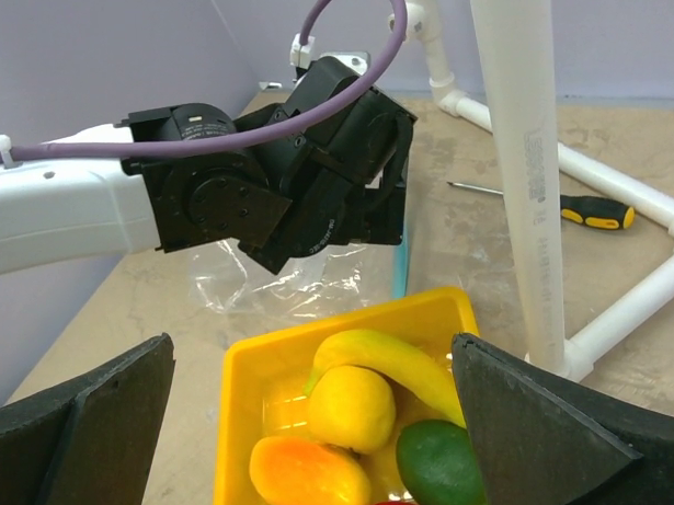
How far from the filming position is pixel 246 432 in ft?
1.480

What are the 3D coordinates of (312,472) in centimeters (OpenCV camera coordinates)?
(-2.0, 18.3, 39.1)

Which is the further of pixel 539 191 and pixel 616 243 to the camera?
pixel 616 243

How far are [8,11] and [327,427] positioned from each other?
647 millimetres

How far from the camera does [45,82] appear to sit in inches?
25.32

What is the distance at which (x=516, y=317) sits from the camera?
45.9 centimetres

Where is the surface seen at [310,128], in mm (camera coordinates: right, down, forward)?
(-16, -72, 276)

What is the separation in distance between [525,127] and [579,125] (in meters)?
0.446

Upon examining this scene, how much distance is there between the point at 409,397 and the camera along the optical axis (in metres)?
0.434

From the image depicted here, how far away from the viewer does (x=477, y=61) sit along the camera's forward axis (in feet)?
2.120

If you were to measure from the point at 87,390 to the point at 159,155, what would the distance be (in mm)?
166

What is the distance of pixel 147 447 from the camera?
4.62 inches

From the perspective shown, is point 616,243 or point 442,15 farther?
point 442,15

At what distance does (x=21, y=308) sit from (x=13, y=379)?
11.2 centimetres

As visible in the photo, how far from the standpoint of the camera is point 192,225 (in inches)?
10.20

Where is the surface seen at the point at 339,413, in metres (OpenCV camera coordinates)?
(0.001, 0.133, 0.391)

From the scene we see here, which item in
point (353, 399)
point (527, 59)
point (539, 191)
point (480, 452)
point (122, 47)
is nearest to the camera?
point (480, 452)

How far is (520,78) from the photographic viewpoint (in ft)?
0.575

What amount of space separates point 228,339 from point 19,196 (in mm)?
383

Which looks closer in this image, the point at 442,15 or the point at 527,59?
the point at 527,59

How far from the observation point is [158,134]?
257 millimetres

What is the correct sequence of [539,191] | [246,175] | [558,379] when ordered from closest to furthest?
[558,379]
[539,191]
[246,175]

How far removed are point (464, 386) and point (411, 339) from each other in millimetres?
339
